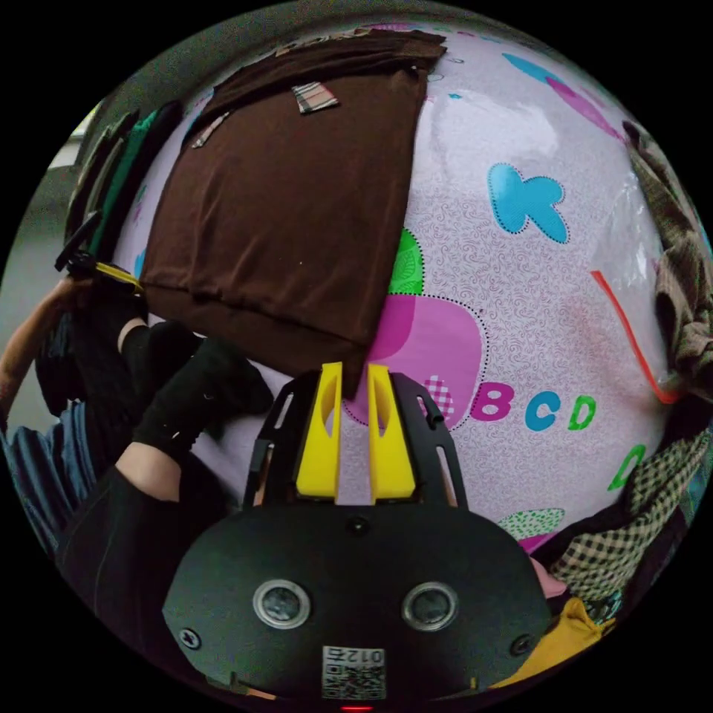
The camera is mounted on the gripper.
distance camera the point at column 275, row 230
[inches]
7.1 in.
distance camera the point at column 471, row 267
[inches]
5.7 in.
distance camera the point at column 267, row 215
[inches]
7.1 in.
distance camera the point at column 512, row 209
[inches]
4.7 in.
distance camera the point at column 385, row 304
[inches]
6.8 in.
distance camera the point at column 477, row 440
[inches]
6.9 in.
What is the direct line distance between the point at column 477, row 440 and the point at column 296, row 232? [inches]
10.6 in.
